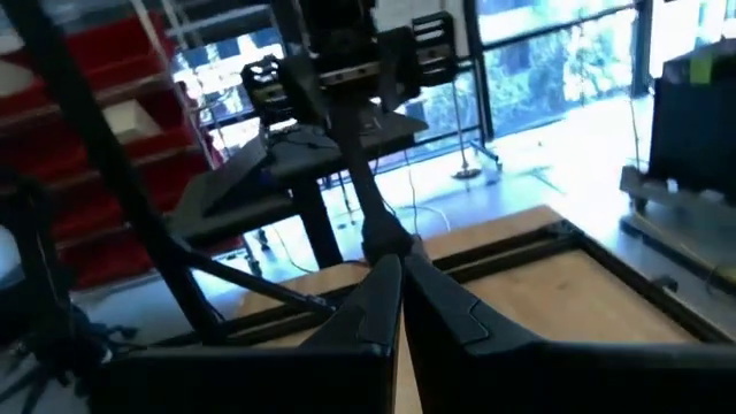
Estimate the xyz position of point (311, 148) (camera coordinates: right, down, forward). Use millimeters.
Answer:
(-166, -169, 1079)

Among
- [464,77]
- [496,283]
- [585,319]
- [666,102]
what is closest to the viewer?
[585,319]

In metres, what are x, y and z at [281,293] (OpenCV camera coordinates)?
(-0.160, 0.159, 0.685)

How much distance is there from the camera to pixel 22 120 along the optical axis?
2.088 m

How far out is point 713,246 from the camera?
171.4cm

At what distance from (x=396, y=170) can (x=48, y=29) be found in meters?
3.116

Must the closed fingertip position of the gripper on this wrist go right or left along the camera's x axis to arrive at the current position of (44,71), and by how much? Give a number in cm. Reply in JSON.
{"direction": "left", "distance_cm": 43.8}

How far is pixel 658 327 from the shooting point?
53.1 centimetres

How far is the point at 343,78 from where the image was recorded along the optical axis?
0.313 metres

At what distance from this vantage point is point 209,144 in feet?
7.697

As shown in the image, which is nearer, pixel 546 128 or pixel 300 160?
pixel 300 160

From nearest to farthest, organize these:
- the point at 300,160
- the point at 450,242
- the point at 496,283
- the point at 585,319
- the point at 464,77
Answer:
the point at 585,319, the point at 496,283, the point at 450,242, the point at 300,160, the point at 464,77

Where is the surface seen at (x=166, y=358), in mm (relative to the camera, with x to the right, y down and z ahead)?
(-19, 14, 34)

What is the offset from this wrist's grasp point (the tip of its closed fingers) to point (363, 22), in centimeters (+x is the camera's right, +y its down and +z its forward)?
(-1.4, -17.1, 19.7)

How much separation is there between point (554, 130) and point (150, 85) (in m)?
3.276

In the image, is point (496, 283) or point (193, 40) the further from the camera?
point (193, 40)

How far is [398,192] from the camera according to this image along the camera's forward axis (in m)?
3.165

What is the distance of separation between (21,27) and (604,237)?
234.5cm

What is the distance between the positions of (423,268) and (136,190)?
599mm

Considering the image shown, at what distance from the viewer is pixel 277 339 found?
0.713 m

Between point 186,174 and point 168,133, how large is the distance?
0.265 metres

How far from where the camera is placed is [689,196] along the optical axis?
186.2 centimetres

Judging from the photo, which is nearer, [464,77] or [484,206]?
[484,206]

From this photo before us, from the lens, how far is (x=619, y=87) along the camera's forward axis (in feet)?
11.158

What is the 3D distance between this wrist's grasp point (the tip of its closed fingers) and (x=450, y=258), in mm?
704

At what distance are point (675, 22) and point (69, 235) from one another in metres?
4.683

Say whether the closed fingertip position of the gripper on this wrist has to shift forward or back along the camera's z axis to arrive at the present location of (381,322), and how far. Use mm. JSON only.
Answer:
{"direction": "back", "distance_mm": 44}
